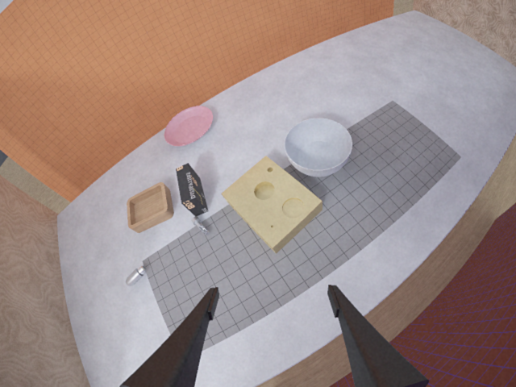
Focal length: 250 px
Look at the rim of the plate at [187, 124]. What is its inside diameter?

About 132 mm

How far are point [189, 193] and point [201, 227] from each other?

About 68 mm

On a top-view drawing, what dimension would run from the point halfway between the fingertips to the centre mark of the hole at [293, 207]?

About 152 mm

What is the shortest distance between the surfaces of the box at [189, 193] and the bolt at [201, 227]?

About 5 mm

